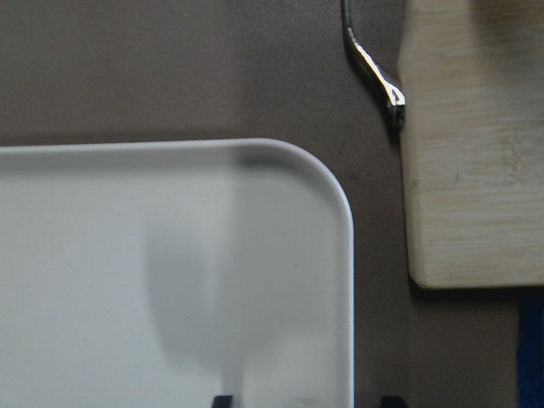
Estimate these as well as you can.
camera-to-point column 480, row 336 distance (inches): 5.7
true distance point column 175, row 376 to point column 315, row 169 (inches): 4.1
measured depth of point column 315, row 169 (inches): 6.0
depth reading for point column 373, row 216 (inches): 5.9
measured depth of point column 402, row 191 (inches): 5.8
point column 175, row 376 distance from viewpoint (inches): 6.5
point column 405, row 120 depth value (inches): 5.4
distance point column 405, row 120 to point column 480, row 336 (inches): 3.3
